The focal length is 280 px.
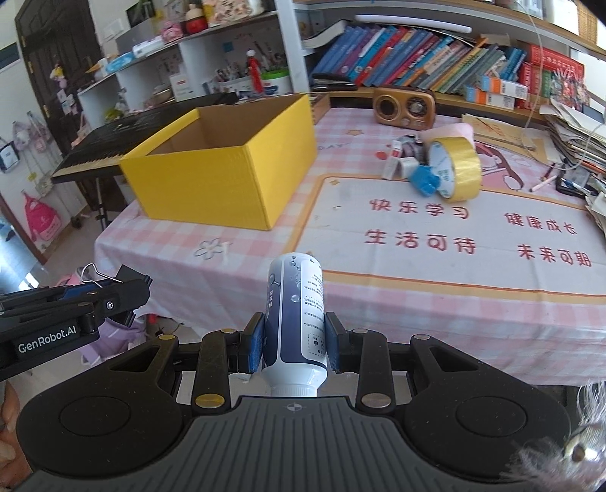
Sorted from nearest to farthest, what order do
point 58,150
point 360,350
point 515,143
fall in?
point 360,350 → point 515,143 → point 58,150

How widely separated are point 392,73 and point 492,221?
0.568m

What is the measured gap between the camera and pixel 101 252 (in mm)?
444

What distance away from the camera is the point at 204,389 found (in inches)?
2.39

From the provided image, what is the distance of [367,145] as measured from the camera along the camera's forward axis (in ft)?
1.633

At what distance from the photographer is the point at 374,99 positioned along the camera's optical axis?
537 millimetres

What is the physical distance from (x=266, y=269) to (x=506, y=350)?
0.293m

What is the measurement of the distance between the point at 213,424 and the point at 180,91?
45.75 inches

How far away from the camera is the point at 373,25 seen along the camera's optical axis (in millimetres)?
567

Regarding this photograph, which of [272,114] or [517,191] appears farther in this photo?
[272,114]

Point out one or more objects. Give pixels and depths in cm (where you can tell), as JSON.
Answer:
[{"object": "checked tablecloth", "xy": [242, 257], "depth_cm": 33.4}, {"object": "dark door", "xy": [49, 61]}, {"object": "tape roll", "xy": [456, 168], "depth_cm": 29.3}, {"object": "white-and-blue bottle", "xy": [297, 318], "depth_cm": 12.6}, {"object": "printed mat", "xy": [455, 235], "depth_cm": 30.2}]

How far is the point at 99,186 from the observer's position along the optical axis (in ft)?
3.844

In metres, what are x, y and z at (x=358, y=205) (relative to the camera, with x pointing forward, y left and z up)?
(0.368, -0.090, 0.062)

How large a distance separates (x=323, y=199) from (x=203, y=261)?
0.182 m

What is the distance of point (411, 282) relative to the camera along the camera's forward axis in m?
0.268

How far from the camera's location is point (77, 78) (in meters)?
1.186

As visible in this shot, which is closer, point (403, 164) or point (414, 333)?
point (414, 333)

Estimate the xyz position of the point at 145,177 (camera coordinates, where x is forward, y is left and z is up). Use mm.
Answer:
(369, 215, 110)
